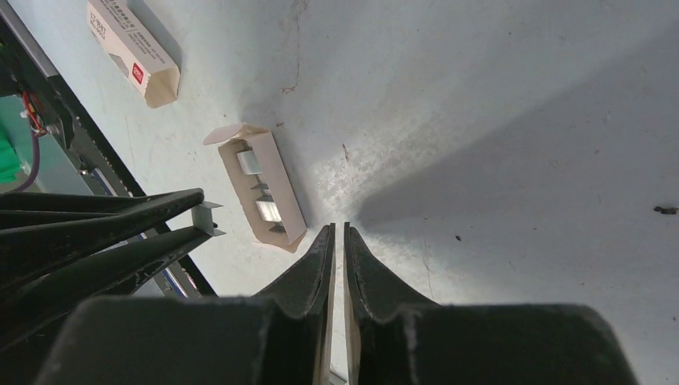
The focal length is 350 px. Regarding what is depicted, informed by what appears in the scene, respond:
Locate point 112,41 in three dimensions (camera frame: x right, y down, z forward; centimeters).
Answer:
(-12.2, -8.0, 18.1)

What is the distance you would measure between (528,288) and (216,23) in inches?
6.46

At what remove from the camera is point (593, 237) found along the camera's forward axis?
0.310 ft

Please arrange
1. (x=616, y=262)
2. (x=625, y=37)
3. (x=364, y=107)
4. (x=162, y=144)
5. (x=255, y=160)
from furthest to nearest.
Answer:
1. (x=162, y=144)
2. (x=255, y=160)
3. (x=364, y=107)
4. (x=616, y=262)
5. (x=625, y=37)

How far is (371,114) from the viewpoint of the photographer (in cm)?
12.3

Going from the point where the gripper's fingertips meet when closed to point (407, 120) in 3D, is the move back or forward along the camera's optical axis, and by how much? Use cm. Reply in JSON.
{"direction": "back", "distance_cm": 3.5}

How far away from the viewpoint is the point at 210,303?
34mm

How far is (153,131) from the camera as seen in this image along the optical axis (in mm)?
248

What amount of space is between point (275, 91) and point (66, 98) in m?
0.33

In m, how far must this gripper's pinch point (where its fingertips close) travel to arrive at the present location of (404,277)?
0.04

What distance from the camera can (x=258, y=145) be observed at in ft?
0.51

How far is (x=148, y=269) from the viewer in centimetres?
13.9

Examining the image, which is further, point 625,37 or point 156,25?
point 156,25

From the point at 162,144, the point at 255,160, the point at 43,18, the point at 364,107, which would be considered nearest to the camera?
the point at 364,107

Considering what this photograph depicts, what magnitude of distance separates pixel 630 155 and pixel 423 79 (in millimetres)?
56

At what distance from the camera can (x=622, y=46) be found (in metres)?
0.07

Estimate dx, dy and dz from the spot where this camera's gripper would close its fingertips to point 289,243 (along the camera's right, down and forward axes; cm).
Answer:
(-2.4, 0.8, 2.0)

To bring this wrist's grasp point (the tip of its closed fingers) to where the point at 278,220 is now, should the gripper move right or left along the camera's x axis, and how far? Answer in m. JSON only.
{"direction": "left", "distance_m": 0.031}

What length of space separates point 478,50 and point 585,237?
59mm

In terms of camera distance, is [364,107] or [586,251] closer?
[586,251]

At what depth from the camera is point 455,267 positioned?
130 mm

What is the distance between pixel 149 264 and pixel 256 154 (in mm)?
63

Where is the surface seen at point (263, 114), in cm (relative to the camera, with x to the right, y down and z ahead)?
(-3.6, -3.6, 16.0)

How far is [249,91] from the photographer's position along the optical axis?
0.523 ft

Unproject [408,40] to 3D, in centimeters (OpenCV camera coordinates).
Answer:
(2.0, -4.5, 10.3)

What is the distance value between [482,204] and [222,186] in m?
0.16

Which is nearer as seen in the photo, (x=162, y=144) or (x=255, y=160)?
(x=255, y=160)
